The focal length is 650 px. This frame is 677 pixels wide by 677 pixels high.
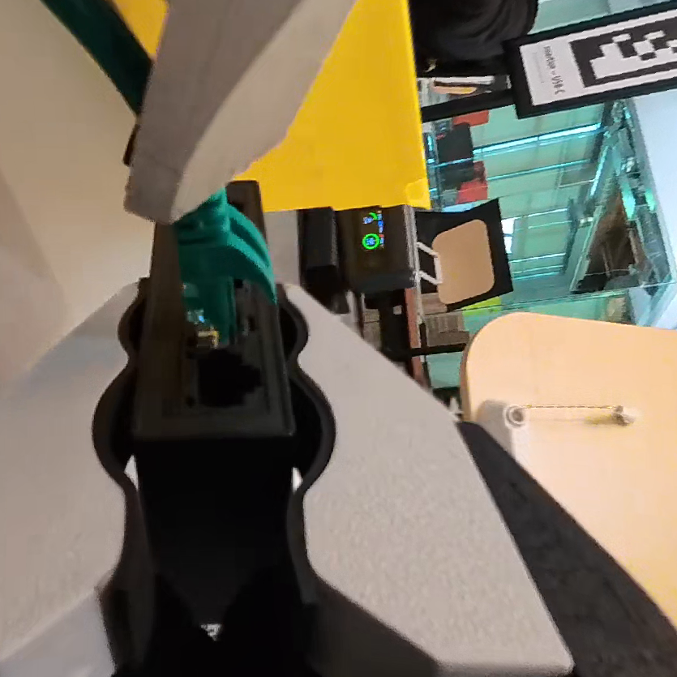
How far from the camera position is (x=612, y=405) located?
1.413ft

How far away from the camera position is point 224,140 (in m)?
0.07

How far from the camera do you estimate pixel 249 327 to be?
110mm

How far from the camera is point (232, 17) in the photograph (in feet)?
0.20

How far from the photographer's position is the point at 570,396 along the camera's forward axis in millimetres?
423

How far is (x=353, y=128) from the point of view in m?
0.31

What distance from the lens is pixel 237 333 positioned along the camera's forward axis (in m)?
0.11

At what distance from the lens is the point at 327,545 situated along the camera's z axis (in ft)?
0.25
